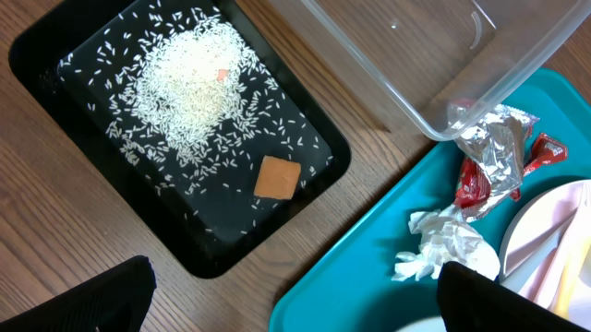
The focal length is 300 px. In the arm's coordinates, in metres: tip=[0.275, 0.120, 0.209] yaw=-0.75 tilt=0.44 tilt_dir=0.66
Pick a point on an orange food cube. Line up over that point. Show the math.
Orange food cube: pixel (280, 171)
Where the gripper would land: (280, 197)
Error right in the image ≈ 0.000 m
Error up in the image ≈ 0.025 m
Image right, in the arm's axes = (cos(yaw), sin(yaw)) = (cos(-0.75), sin(-0.75)) = (0.732, -0.682)
Image up, in the arm's axes = (-sin(yaw), cos(yaw)) = (0.682, 0.732)
Move = error right × image right + error up × image up = 0.000 × (0.732, -0.682) + 0.025 × (0.682, 0.732) = (0.017, 0.018) m
Target = tip + move = (0.275, 0.120) + (0.017, 0.018) = (0.292, 0.138) m
Distance to move = √(0.017² + 0.018²) = 0.025 m
Already lined up (within 0.02 m)? 0.025 ≥ 0.02, so no
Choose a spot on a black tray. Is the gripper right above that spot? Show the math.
Black tray: pixel (78, 17)
Where the gripper would land: (280, 197)
Error right in the image ≈ -0.184 m
Error up in the image ≈ 0.164 m
Image right, in the arm's axes = (cos(yaw), sin(yaw)) = (cos(-0.75), sin(-0.75)) = (0.732, -0.682)
Image up, in the arm's axes = (-sin(yaw), cos(yaw)) = (0.682, 0.732)
Move = error right × image right + error up × image up = -0.184 × (0.732, -0.682) + 0.164 × (0.682, 0.732) = (-0.023, 0.246) m
Target = tip + move = (0.275, 0.120) + (-0.023, 0.246) = (0.252, 0.366) m
Distance to move = √((-0.023)² + 0.246²) = 0.247 m
Lined up (within 0.02 m)? 0.247 ≥ 0.02, so no
